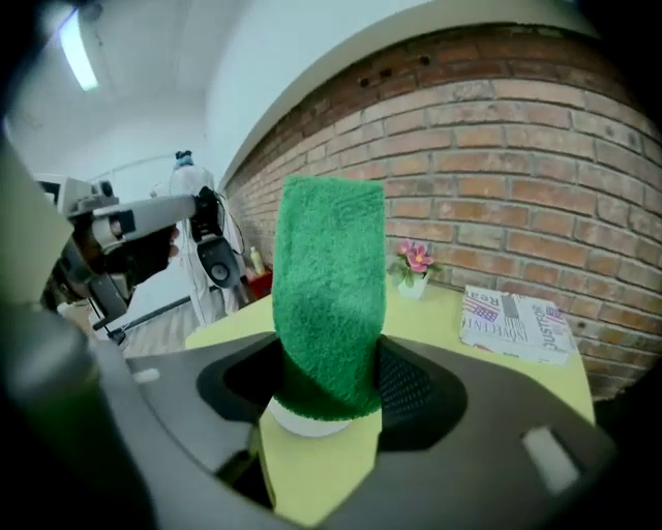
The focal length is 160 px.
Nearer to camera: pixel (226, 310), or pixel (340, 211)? pixel (340, 211)
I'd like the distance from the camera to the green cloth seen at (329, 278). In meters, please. 0.077m
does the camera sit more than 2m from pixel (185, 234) no
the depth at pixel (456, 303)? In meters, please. 0.326m
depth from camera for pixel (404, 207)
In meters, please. 0.405m
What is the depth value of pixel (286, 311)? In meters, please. 0.078m
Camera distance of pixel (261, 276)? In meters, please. 1.207m
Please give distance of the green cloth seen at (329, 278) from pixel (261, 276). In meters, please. 1.268m
